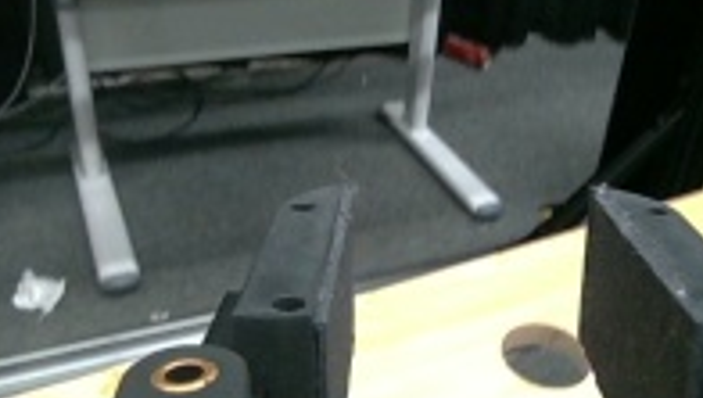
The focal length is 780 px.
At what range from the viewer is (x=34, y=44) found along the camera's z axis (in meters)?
1.83

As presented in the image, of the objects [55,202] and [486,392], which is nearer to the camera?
[486,392]

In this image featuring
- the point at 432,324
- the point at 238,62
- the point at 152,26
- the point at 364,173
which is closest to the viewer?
the point at 432,324

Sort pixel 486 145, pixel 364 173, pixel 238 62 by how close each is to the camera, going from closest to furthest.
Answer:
1. pixel 364 173
2. pixel 486 145
3. pixel 238 62

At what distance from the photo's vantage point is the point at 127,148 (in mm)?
1814

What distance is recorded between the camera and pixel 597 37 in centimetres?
254.3

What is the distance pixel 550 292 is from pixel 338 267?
1.326 ft

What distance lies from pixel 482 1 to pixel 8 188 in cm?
138.9

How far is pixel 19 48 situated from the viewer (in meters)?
1.84

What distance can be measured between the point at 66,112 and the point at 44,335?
788mm

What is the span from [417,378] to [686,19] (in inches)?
47.86

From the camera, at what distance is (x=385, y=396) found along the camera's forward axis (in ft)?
1.30

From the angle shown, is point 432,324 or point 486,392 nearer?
point 486,392

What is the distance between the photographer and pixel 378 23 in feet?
5.81

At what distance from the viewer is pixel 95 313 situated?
1354 millimetres

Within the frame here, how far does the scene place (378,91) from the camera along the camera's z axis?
6.974 ft

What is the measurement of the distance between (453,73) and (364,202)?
2.479ft

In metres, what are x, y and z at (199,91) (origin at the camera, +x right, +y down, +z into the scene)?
(-0.395, -0.281, 2.070)

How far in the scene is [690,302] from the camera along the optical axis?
0.08 metres

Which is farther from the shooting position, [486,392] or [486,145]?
[486,145]

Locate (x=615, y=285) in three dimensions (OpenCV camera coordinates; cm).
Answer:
(3.3, 1.1, 9.4)

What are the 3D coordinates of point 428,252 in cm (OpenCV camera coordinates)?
(15.6, 10.8, 155.0)

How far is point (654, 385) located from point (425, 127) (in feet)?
5.92
